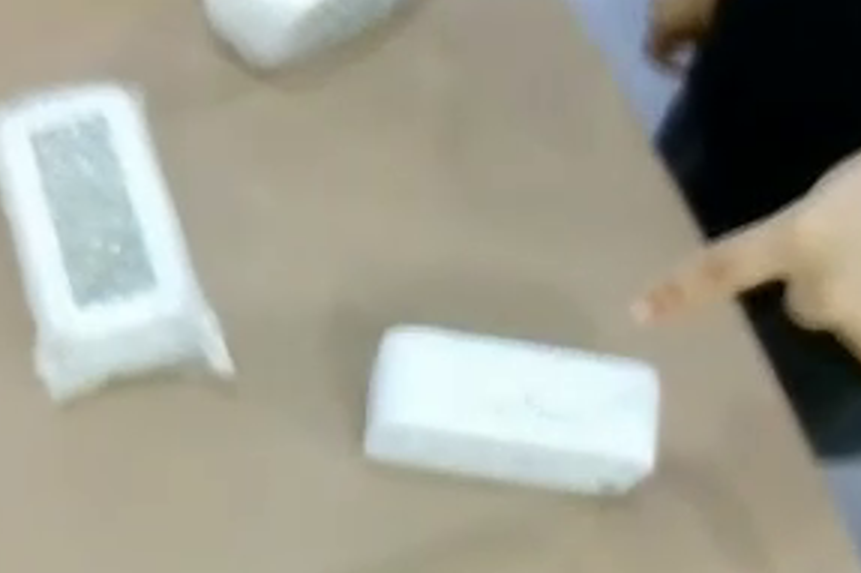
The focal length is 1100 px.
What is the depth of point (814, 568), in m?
0.55
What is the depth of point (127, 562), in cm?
52.1
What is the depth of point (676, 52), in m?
0.85
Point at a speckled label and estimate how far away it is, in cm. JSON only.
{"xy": [94, 232], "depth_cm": 51.5}
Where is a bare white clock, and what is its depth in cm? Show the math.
Pixel: (517, 409)
Edge pixels: (370, 391), (658, 433)
Size in the image = sqrt((658 - 370)**2 + (433 - 391)**2) = 291 px
True size ~ 13.5 cm
Distance from the camera = focal length * true size / size in the image = 1100 * 13.5 / 291 = 51.0 cm
